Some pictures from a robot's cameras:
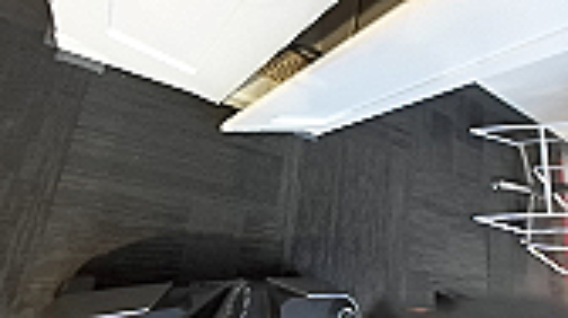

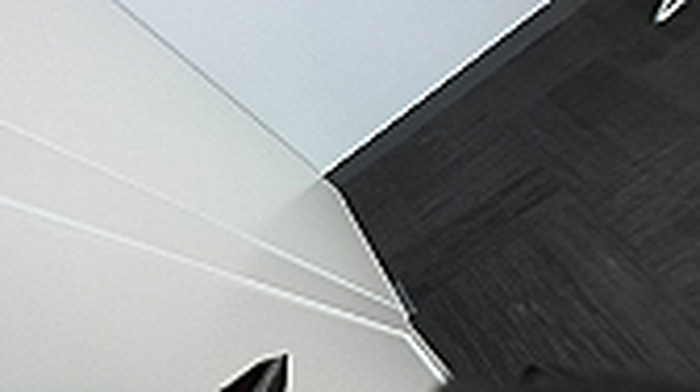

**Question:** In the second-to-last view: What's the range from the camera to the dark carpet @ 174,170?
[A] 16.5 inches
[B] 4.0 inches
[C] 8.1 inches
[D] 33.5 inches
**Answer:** [D]

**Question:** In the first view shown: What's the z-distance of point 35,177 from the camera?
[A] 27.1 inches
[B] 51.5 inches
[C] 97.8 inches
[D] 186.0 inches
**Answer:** [A]

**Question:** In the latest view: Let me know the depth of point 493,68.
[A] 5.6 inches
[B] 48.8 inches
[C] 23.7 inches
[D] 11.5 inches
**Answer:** [B]

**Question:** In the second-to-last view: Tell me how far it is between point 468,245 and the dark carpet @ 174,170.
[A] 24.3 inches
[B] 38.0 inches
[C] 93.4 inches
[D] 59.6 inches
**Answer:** [D]

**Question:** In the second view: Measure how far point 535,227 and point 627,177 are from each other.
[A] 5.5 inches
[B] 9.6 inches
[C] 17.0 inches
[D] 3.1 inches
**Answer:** [B]

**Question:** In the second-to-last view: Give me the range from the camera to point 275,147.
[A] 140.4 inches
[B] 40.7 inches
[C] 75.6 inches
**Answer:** [B]

